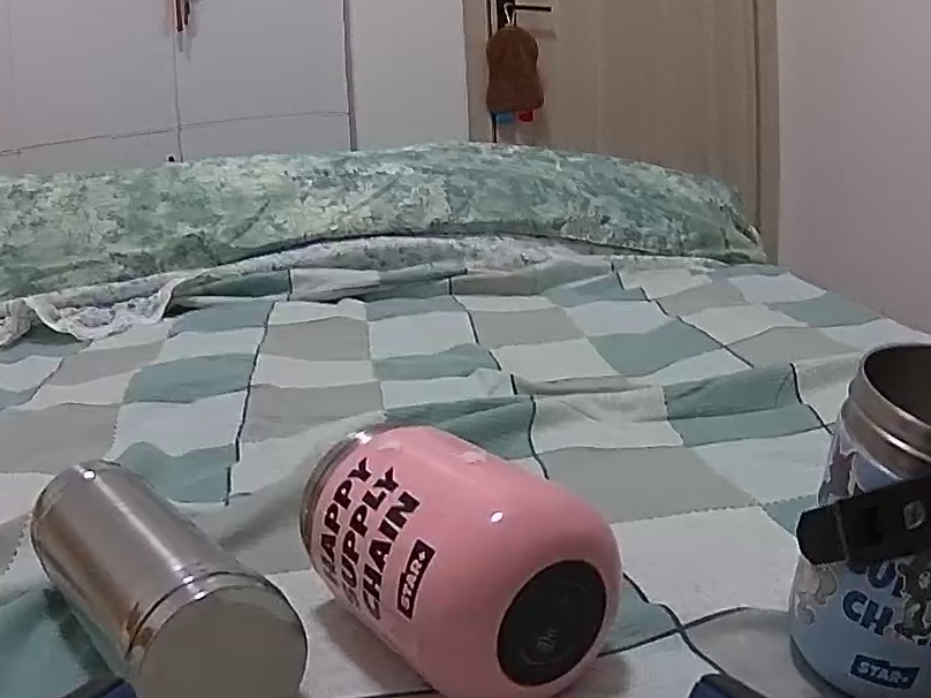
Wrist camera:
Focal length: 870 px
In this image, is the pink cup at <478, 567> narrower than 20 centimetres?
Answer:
Yes
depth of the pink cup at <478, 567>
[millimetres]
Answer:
Looks like 266 millimetres.
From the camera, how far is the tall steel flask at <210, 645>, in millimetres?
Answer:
Estimated at 270 millimetres.
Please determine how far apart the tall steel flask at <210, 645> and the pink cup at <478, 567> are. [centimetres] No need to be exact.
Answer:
About 9 centimetres, straight-line.
